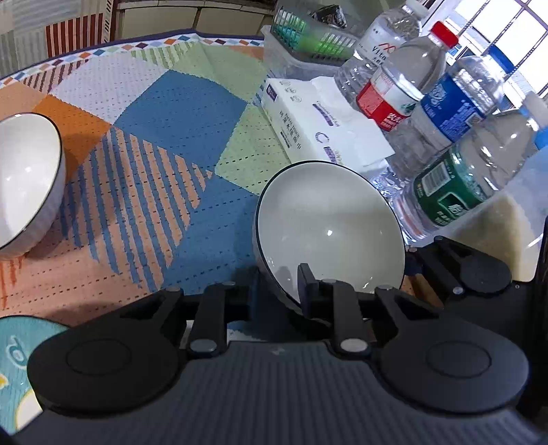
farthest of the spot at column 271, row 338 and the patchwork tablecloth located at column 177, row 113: the patchwork tablecloth located at column 177, row 113
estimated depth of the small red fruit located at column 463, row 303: not in view
